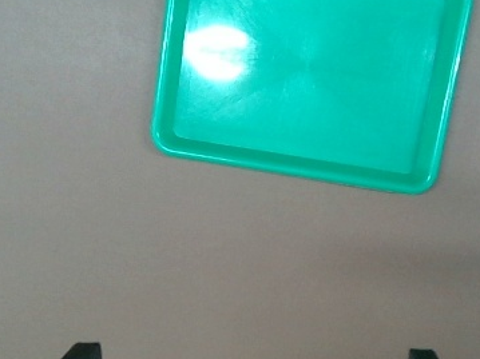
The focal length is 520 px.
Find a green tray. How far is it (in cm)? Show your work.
Location: (312, 60)
Edges: (163, 39), (453, 86)
Span in pixels = sqrt((453 - 163)^2 + (86 - 39)^2) = 294 px
True span: about 33.5 cm
Distance = focal length * true span / span in pixels = 520 * 33.5 / 294 = 59.3 cm
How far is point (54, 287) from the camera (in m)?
0.655
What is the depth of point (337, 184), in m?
0.631
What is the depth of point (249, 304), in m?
0.657
